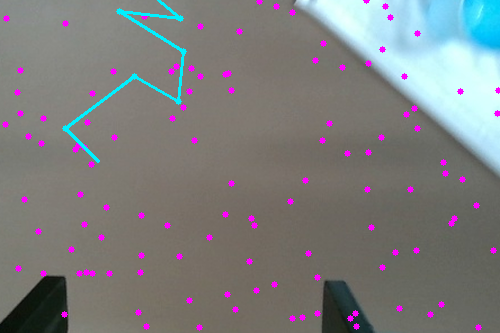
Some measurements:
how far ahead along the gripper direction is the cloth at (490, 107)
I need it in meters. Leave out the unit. 0.288
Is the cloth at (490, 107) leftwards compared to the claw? No
